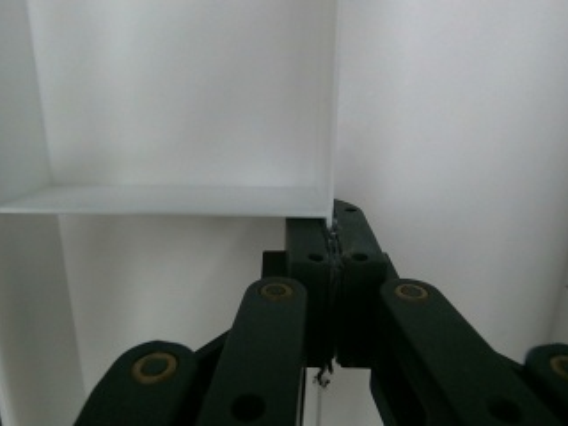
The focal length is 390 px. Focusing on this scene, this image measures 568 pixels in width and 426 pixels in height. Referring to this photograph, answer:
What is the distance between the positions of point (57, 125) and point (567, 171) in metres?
0.211

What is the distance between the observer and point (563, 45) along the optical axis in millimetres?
139

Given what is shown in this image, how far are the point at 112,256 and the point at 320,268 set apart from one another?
0.120m

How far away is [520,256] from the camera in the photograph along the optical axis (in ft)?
0.545

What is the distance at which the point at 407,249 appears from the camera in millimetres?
166

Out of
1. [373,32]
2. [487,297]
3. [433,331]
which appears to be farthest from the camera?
[487,297]

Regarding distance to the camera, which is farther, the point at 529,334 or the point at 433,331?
the point at 529,334

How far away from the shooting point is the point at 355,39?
14.0 centimetres

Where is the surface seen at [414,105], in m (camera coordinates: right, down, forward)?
(0.051, -0.042, 0.148)

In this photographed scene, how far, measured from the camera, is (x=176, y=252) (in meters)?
0.166

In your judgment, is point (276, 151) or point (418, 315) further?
point (276, 151)

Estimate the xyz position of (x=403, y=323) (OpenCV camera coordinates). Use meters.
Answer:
(0.020, 0.019, 0.064)

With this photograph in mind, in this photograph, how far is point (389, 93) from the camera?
0.147 m

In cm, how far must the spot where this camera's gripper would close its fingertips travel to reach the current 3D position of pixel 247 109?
6.7

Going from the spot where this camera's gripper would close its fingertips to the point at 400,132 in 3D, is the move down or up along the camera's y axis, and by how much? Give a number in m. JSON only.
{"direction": "up", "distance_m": 0.040}

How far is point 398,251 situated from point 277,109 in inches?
3.09

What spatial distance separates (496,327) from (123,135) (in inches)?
7.22

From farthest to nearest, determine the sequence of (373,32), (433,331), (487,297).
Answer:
(487,297)
(373,32)
(433,331)

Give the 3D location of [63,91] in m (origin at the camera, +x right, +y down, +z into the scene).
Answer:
(-0.088, -0.049, 0.154)

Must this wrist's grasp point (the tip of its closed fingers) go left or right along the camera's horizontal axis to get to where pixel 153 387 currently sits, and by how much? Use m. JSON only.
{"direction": "left", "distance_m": 0.028}

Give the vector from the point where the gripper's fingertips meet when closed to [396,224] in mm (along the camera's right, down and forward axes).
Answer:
(37, -3, 50)

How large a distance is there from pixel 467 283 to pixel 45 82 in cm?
19.6

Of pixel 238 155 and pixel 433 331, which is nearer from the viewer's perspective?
pixel 433 331

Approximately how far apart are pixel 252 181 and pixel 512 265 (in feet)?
0.389

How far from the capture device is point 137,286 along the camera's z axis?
17.1 centimetres

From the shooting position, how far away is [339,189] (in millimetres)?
161

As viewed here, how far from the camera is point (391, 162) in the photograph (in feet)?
0.513
